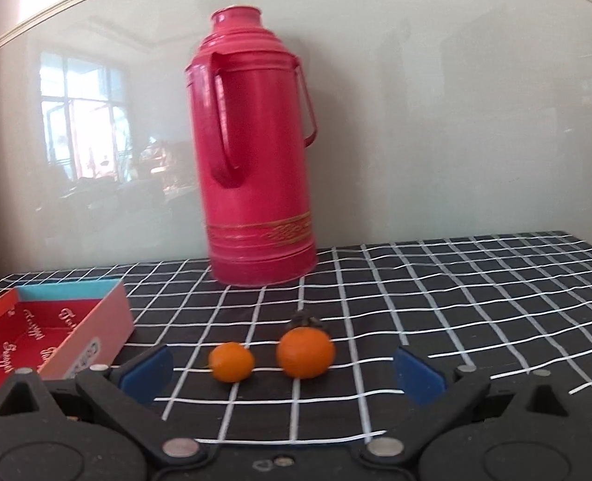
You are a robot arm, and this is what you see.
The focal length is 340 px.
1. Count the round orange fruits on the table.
Two orange fruits.
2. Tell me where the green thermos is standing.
The thermos is red, not green, and it stands at the back of the table near the wall.
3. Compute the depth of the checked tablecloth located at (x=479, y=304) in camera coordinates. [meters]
Looks like 0.311 meters.
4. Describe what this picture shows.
A tall red thermos stands on a black tablecloth with white grid lines, with orange fruits in front of it, an open box at the left and a gripper along the bottom edge.
